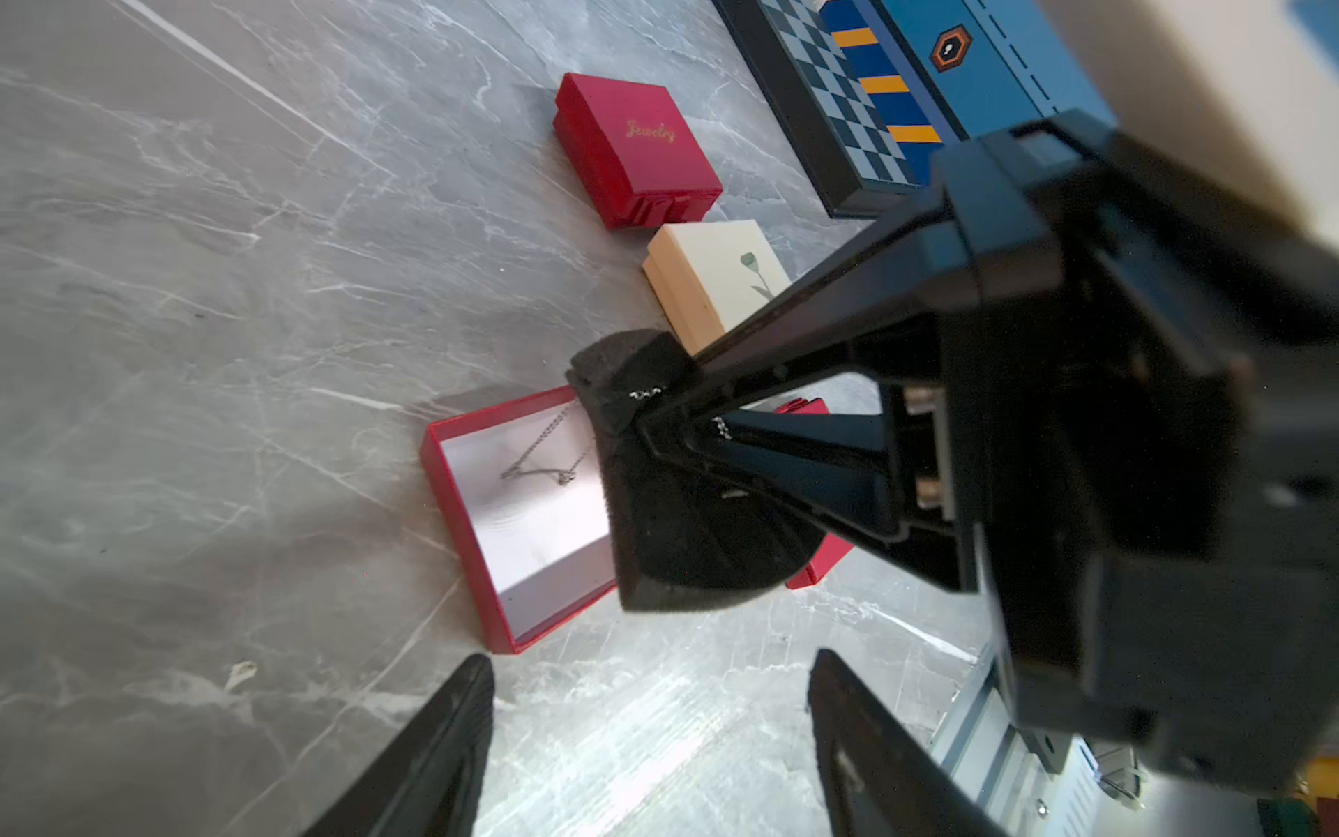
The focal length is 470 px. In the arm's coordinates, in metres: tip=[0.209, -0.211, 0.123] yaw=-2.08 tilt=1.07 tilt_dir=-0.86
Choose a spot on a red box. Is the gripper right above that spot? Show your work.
Red box: at (639, 161)
Spot straight below the gripper: (501, 680)
Error right in the picture ≈ 0.031 m
Error up in the picture ≈ 0.257 m
Picture right, in the arm's axes = (cos(yaw), sin(yaw)) = (cos(-2.08), sin(-2.08)) = (-0.487, -0.873)
Picture up, in the arm's axes = (-sin(yaw), cos(yaw)) = (0.873, -0.487)
Move = error right × picture right + error up × picture up = 0.031 × (-0.487, -0.873) + 0.257 × (0.873, -0.487) = (0.209, -0.152) m
Target = tip + move = (0.209, -0.211) + (0.209, -0.152) = (0.418, -0.363) m
Distance to move = √(0.209² + (-0.152)²) = 0.258 m
Lined up (within 0.02 m)? 0.258 ≥ 0.02, so no
